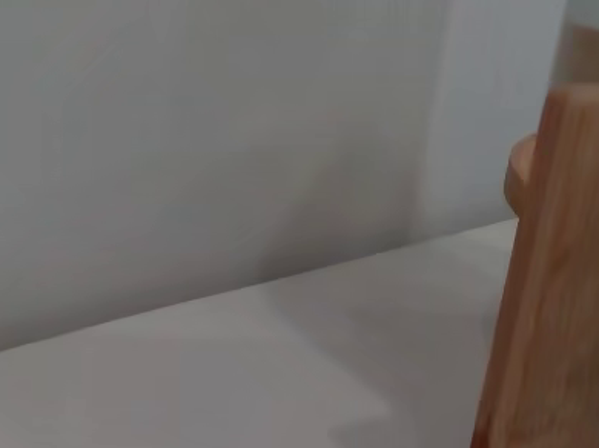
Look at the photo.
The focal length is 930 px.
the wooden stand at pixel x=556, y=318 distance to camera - 26 cm
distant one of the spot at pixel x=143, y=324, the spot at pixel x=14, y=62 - The spot at pixel x=143, y=324
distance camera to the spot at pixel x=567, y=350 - 26 cm
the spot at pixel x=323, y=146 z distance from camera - 44 cm
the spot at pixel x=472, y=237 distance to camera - 51 cm
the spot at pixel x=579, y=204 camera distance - 24 cm
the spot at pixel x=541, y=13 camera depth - 50 cm
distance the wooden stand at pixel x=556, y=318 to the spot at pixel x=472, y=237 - 26 cm
